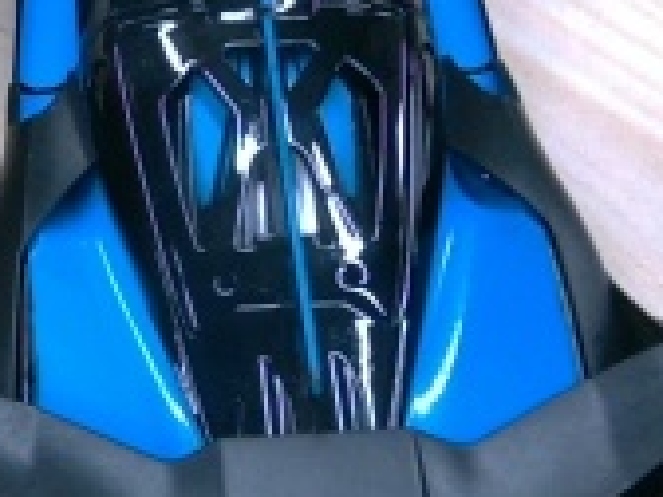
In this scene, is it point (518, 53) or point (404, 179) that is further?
point (518, 53)

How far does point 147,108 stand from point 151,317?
0.021m

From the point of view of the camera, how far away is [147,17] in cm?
8.5

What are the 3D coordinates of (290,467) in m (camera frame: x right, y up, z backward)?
(-0.003, -0.016, -0.062)

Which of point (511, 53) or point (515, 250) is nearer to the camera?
point (515, 250)

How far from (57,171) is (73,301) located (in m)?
0.015

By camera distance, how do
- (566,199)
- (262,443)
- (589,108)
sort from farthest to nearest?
(589,108)
(566,199)
(262,443)

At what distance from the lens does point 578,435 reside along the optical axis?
0.068m

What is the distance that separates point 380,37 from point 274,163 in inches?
0.73

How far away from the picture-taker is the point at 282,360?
0.232ft

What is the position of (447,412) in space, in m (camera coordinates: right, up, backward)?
(0.009, -0.013, -0.071)

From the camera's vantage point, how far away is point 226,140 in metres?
0.080

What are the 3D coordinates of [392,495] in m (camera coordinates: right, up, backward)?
(0.004, -0.018, -0.061)

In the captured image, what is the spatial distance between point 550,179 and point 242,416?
0.038 meters

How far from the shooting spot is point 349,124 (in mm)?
82

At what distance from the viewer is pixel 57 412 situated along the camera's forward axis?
0.216 feet

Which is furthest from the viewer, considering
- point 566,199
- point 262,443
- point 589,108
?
point 589,108

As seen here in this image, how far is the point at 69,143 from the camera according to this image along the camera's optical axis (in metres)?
0.081

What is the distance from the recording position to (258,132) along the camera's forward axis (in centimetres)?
8.0

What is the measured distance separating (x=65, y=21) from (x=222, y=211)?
3.5 cm

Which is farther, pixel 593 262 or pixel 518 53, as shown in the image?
pixel 518 53

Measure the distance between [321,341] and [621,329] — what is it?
29 mm

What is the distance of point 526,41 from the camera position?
15.1cm
